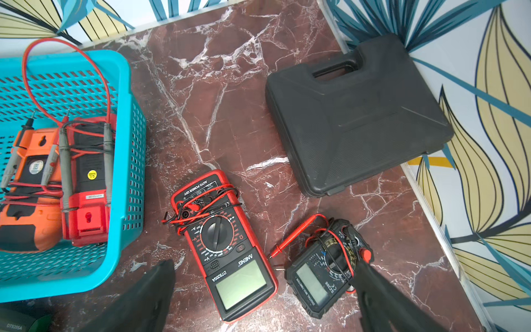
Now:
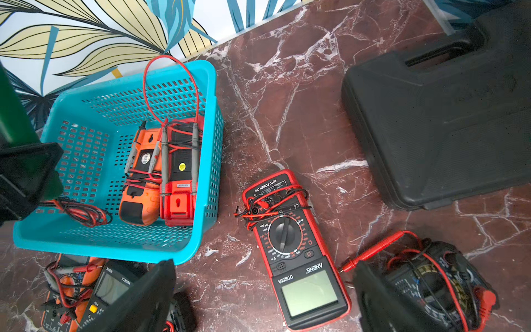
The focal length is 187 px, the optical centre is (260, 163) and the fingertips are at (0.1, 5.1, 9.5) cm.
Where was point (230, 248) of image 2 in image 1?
[161, 257]
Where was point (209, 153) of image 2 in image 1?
[125, 157]
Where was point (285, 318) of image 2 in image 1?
[220, 313]
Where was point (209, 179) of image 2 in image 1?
[127, 186]
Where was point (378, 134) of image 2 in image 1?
[293, 135]
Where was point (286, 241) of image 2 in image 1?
[219, 240]
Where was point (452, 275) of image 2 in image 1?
[346, 243]
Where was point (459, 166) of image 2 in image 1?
[348, 159]
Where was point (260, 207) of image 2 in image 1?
[190, 210]
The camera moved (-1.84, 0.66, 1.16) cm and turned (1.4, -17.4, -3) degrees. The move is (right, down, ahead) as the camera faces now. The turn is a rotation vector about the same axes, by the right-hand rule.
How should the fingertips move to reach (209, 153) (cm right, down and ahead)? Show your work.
In image 1: (125, 157)
Lens distortion: small
Without the rotation = (125, 157) rotated by (-1.4, 17.4, 3) degrees = (198, 157)
Shift in x = 198 - 209 = -11 px
Pixels from centre = 198 - 260 = -62 px
Depth = (focal length * move right - pixels from centre * move ahead) / shift = (187 * (-1.84) - (-62) * 1.16) / (-11) = (-344.08 - (-71.92)) / (-11) = -272.16 / (-11) = 24.7 cm
Right of the camera = (x - centre x) * depth / focal length = (209 - 260) * 24.7 / 187 = -6.7 cm
Down from the camera = (y - centre y) * depth / focal length = (153 - 163) * 24.7 / 187 = -1.3 cm
From the fingertips = (right, down, depth) - fingertips = (-6.7, -1.3, 24.7) - (0.1, 5.1, 9.5) = (-6.8, -6.4, 15.2) cm
Would closing now pinch that exact spot? no
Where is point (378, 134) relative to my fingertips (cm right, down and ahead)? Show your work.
In image 1: (293, 135)
Lens distortion: small
Without the rotation = (293, 135) rotated by (-1.4, 17.4, 3) degrees = (358, 140)
Shift in x = 358 - 378 = -20 px
Pixels from centre = 358 - 260 = 98 px
Depth = (focal length * move right - pixels from centre * move ahead) / shift = (187 * (-1.84) - 98 * 1.16) / (-20) = (-344.08 - 113.68) / (-20) = -457.76 / (-20) = 22.9 cm
Right of the camera ~ 14.4 cm
Down from the camera ~ -3.4 cm
From the fingertips = (right, down, depth) - fingertips = (14.4, -3.4, 22.9) - (0.1, 5.1, 9.5) = (14.3, -8.5, 13.4) cm
Would closing now pinch that exact spot? no
